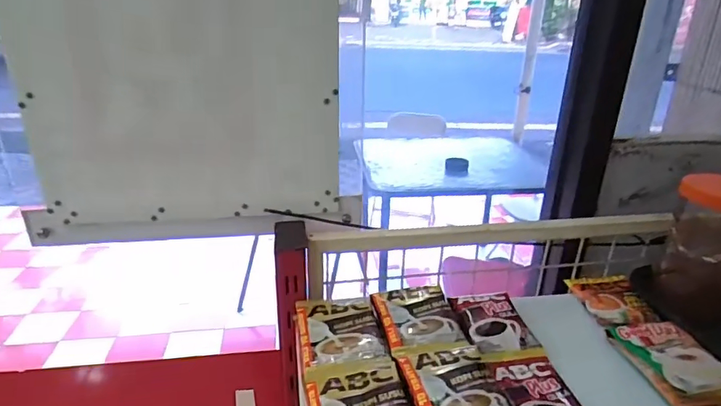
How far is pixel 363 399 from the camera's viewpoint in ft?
1.348

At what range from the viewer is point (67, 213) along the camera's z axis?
0.546 metres

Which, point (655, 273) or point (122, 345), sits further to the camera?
point (122, 345)

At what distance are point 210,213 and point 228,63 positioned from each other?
179 mm

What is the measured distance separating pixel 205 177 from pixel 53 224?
0.599ft

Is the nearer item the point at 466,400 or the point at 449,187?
the point at 466,400

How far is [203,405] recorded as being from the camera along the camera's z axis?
0.757 m

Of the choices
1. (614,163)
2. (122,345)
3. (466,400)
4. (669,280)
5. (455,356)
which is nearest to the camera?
(466,400)

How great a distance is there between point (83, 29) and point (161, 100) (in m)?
0.096

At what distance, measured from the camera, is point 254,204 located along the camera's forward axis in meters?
0.577

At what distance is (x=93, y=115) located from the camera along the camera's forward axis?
50.8 centimetres

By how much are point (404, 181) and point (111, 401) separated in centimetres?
153.4

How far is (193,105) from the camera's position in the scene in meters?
0.527

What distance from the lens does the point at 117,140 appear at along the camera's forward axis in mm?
522

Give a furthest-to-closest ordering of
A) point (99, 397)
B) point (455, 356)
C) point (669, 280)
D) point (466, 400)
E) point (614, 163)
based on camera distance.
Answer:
point (99, 397)
point (614, 163)
point (669, 280)
point (455, 356)
point (466, 400)

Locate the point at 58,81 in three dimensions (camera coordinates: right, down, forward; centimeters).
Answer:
(-31.2, -12.6, 48.9)

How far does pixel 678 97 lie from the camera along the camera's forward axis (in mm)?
1534

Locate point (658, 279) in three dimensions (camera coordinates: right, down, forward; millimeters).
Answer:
(372, 95, 591)

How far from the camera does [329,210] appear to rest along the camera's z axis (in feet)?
1.936

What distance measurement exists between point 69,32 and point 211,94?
0.144 m

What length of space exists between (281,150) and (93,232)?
24.6cm

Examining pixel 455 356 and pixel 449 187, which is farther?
pixel 449 187

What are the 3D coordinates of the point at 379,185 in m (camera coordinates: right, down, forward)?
(0.085, -0.077, 2.078)
